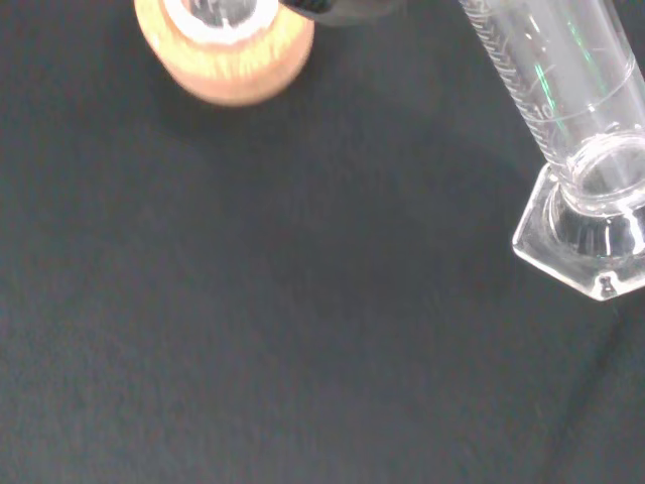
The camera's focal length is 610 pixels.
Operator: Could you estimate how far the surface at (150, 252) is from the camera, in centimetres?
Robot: 29.6
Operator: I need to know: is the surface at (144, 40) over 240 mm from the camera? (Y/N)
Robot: Y.
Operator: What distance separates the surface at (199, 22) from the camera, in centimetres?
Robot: 27.0
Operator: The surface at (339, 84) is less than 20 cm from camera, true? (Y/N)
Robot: N.
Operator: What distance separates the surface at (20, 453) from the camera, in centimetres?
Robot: 28.8
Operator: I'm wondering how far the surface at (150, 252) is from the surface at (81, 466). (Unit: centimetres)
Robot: 10.3
